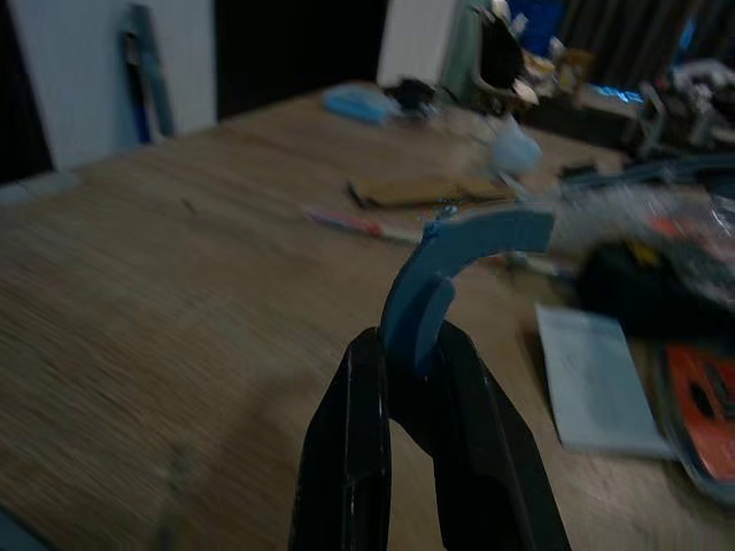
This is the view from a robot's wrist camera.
Question: Estimate the depth separation of the spot at (193, 224) relative to the spot at (295, 290). Answer in a sentence.
Answer: Depth difference is 4.2 cm.

Question: What is the depth value of the spot at (697, 212)? Tell me briefly.
Answer: Maybe 30.1 cm.

Question: Estimate the real-world distance between the spot at (587, 466) and the spot at (564, 346). Answer in a sentence.
Answer: I'd say 7.0 cm.

Question: From the viewpoint of this shot, is the spot at (219, 315) under 14 cm away?
Answer: no

Question: Find the depth of the spot at (564, 346). Tell me briefly.
Answer: Depth: 24.9 cm.

